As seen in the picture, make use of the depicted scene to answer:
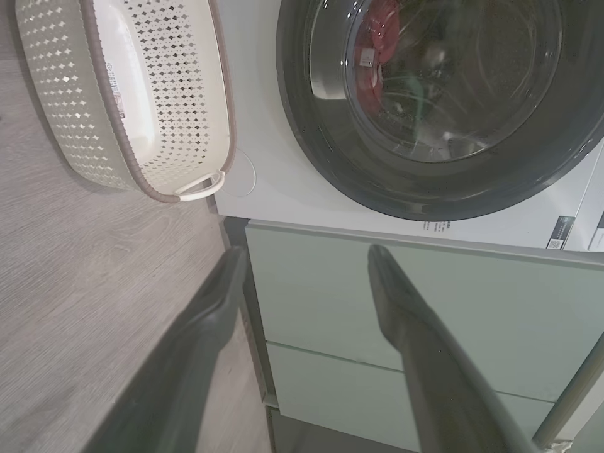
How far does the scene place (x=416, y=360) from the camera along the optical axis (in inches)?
2.63

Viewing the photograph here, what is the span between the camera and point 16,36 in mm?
374

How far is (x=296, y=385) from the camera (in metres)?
1.060

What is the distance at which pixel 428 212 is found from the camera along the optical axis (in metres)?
0.542

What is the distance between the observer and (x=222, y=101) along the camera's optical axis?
54.8 centimetres

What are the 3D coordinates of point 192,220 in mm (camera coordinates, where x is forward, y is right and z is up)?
(732, -252, 14)

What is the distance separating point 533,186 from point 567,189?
0.083m

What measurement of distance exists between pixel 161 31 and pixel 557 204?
2.366ft

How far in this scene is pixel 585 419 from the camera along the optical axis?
68.9cm

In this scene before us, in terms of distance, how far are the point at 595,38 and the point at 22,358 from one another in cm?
86.8

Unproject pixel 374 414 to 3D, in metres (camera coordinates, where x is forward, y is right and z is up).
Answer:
(1.002, 0.245, -0.637)

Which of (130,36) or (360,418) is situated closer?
(130,36)

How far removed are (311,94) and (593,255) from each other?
60.8 cm

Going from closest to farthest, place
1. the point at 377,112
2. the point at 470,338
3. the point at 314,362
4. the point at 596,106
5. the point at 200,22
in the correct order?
the point at 596,106, the point at 200,22, the point at 377,112, the point at 470,338, the point at 314,362

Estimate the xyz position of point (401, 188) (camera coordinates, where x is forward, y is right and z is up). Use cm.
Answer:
(54.6, 17.6, 6.8)

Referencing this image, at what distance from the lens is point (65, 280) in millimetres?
461

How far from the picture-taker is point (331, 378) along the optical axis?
3.202 feet

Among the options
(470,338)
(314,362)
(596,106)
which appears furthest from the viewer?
(314,362)

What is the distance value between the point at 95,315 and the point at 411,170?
0.590 metres

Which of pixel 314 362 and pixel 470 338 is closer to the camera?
pixel 470 338

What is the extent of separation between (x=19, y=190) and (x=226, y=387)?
79.2cm

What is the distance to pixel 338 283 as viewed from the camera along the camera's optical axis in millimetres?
764

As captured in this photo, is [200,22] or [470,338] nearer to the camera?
[200,22]
